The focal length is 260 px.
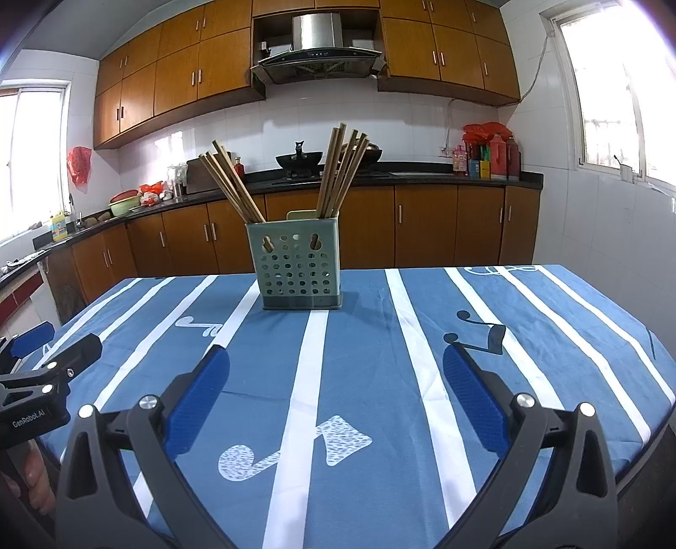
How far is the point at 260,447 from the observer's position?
0.594ft

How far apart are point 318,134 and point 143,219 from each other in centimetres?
142.0

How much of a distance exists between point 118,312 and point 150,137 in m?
2.209

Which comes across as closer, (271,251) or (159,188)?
(271,251)

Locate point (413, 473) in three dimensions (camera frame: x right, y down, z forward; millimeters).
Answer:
(60, 154, 153)

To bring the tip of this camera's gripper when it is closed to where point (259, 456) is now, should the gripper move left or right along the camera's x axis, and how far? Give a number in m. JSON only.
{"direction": "left", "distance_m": 0.066}

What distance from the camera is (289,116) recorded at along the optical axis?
66.55 inches

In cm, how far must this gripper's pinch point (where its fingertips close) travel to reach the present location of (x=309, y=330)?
22.5

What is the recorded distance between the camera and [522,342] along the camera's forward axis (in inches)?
10.79

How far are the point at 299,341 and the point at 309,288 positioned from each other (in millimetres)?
90

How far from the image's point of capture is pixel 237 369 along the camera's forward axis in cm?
27.5

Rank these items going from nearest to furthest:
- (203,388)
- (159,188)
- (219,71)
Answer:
(203,388)
(219,71)
(159,188)

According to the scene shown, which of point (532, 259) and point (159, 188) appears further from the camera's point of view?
point (159, 188)

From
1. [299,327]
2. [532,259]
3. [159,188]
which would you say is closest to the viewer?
[299,327]

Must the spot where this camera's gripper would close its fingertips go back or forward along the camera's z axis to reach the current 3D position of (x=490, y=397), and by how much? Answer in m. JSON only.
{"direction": "back", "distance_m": 0.059}

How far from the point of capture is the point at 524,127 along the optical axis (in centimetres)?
137.4

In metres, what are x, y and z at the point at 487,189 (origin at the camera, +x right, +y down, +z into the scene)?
(0.960, -0.550, 1.395)

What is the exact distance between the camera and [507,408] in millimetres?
63

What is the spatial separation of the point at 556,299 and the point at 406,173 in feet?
5.668

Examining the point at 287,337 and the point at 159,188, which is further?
the point at 159,188

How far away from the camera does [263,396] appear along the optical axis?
0.781 ft

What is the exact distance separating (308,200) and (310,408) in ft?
4.331

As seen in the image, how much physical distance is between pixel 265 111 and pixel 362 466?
7.023 feet

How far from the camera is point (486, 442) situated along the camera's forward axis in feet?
0.209

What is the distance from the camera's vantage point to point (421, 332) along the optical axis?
1.069 feet

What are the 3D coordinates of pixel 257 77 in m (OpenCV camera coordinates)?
(-0.551, -1.376, 1.361)

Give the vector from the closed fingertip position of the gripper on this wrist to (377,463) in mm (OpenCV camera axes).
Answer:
(31, 114, 37)
